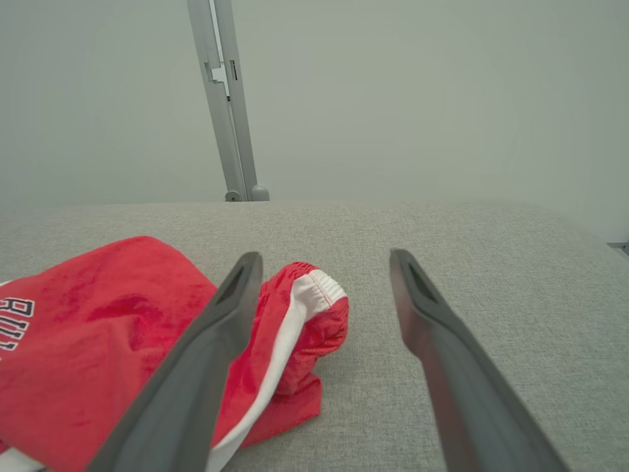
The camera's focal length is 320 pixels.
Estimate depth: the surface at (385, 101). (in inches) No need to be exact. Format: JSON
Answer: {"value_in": 25}
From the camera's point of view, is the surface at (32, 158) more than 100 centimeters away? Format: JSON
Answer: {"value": false}
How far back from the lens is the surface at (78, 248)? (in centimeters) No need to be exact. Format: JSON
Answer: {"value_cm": 33}
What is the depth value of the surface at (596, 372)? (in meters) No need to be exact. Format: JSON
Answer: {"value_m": 0.20}
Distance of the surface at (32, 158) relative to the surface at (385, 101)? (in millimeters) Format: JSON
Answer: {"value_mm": 785}
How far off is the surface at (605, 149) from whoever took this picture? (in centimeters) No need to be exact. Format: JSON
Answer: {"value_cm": 66}
